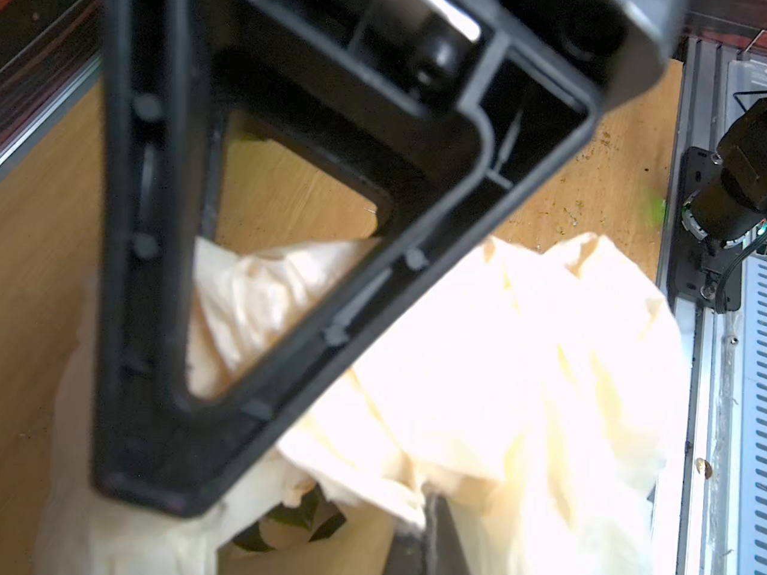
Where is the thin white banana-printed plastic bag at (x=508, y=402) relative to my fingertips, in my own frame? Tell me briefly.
Looks like 0.8 inches right, 1.0 inches up and 0.3 inches forward.

